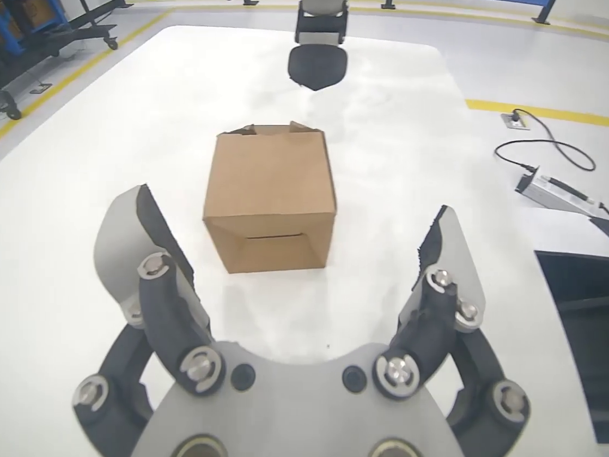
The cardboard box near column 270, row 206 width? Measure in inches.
3.1 inches
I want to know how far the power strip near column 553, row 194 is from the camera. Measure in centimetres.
93.2 centimetres
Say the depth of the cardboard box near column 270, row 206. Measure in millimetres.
158 millimetres
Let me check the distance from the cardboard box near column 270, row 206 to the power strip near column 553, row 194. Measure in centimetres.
124.6 centimetres
